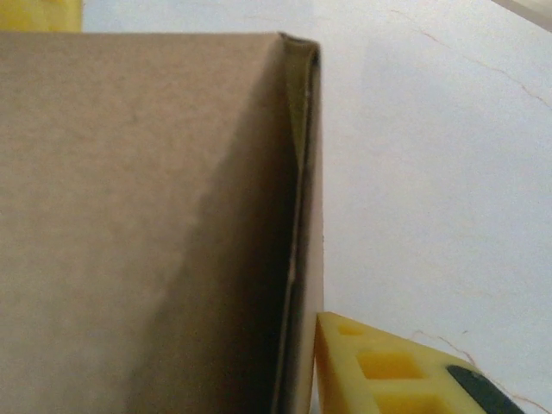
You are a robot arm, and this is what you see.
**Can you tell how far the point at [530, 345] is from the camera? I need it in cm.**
17.2

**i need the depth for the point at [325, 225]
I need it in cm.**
21.7

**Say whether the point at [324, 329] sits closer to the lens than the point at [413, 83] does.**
yep

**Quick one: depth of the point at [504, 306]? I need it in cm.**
18.2

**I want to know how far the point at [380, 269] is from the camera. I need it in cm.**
20.0

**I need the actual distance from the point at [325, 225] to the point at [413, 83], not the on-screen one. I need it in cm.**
13.9

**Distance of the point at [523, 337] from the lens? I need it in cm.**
17.4

